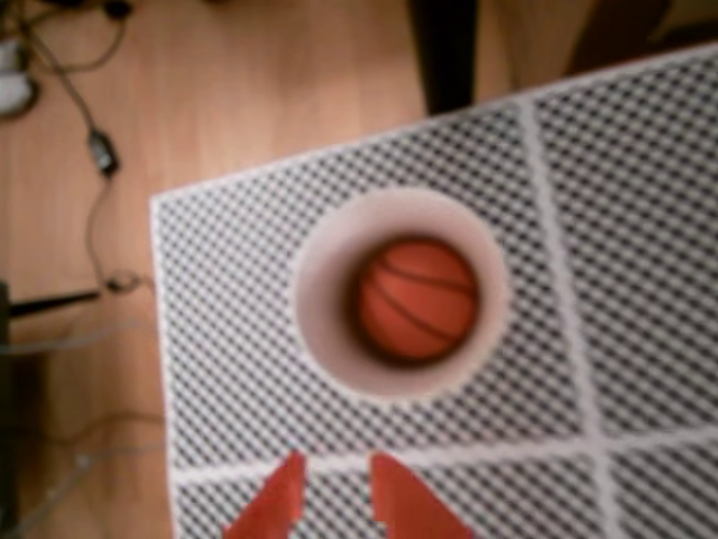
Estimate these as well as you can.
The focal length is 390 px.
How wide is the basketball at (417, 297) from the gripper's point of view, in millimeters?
about 69 mm
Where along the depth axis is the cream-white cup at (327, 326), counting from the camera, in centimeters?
about 19.5 cm
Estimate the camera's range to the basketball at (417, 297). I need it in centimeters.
about 19.3 cm
